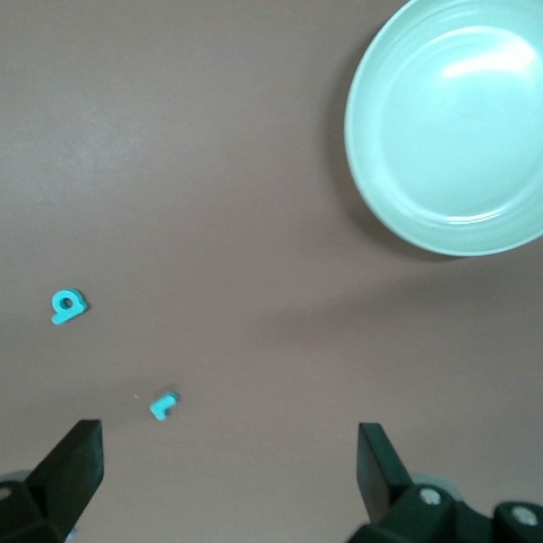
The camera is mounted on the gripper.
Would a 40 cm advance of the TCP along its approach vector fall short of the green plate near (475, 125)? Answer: no
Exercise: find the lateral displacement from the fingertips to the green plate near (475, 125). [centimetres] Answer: 17.7 to the right
